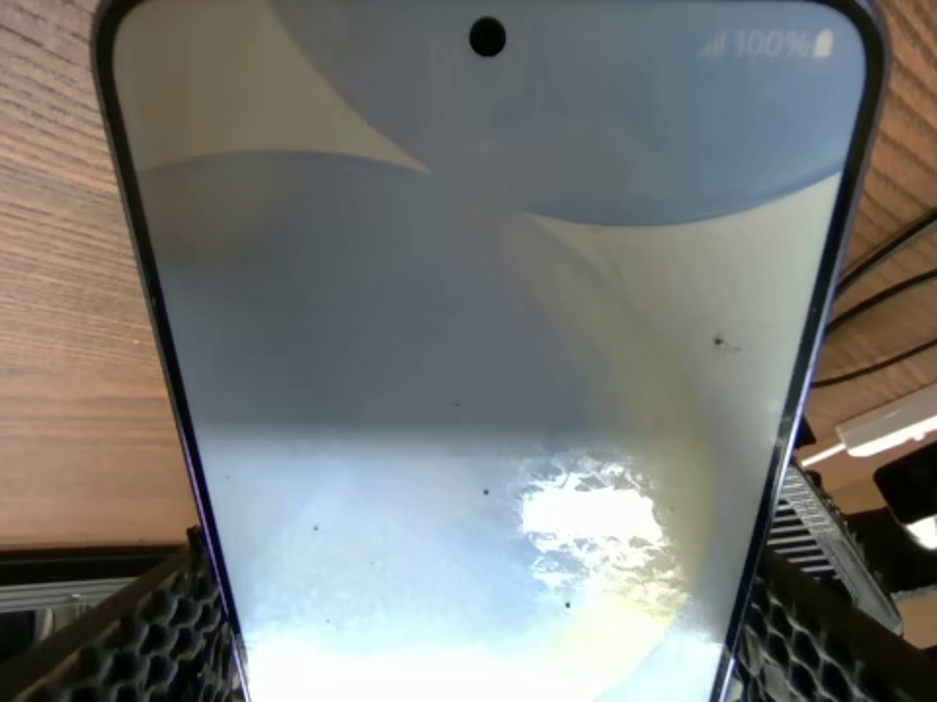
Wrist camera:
Question: Distance between end-effector fingertips and the phone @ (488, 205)? A rough figure will do. Use a full sentence.
Answer: The gap between the jaw tips and the phone is about 0.06 m.

